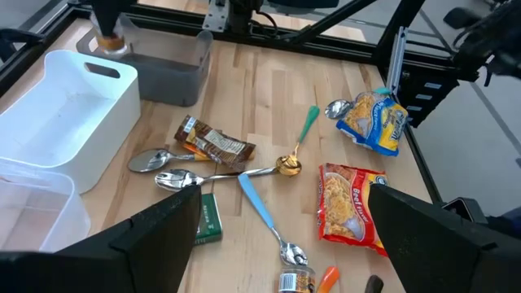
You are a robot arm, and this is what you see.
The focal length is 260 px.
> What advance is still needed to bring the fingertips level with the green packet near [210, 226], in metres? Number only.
0.174
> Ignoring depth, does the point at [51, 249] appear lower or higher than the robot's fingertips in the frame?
lower
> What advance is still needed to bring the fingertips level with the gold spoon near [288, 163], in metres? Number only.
0.290
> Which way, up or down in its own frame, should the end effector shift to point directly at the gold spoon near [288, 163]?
down
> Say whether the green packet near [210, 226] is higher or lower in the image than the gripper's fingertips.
lower
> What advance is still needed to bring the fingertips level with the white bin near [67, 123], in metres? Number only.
0.305
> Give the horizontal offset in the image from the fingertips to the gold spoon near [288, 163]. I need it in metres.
right: 0.030
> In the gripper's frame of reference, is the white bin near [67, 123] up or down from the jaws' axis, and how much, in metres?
down: 0.048
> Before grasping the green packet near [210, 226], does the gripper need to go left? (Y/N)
Y
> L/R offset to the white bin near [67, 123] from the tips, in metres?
left: 0.320
